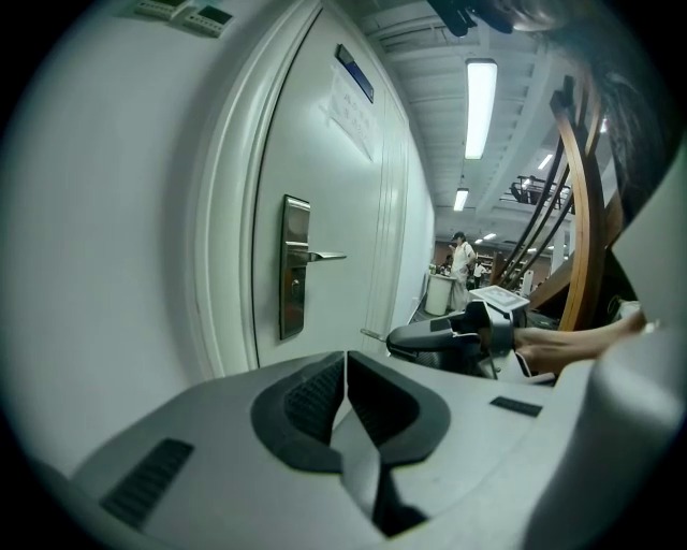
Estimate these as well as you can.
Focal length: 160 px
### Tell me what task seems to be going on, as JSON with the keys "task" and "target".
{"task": "approaching a door, possibly to open it", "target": "door handle"}

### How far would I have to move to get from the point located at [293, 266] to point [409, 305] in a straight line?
188.2 centimetres

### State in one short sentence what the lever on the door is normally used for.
It is pressed down to unlatch the door so it can be opened.

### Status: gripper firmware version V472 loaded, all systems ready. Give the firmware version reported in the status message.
V472

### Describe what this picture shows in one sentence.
A fisheye view over a grey and black gripper shows a pale door with a metal handle and lock, a person's arm with a second device beside it, and a large room with ceiling lights and people in the background.

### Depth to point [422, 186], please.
168.4 centimetres

